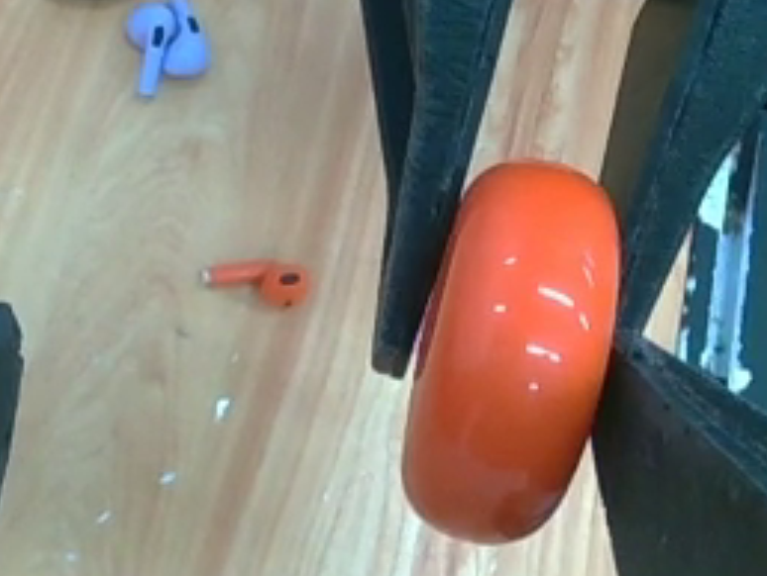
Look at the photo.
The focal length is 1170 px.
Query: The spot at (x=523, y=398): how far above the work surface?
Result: 224 millimeters
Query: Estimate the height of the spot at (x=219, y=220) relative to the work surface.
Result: 0 millimeters
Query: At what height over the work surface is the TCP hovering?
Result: 202 millimeters
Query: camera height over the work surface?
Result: 344 millimeters
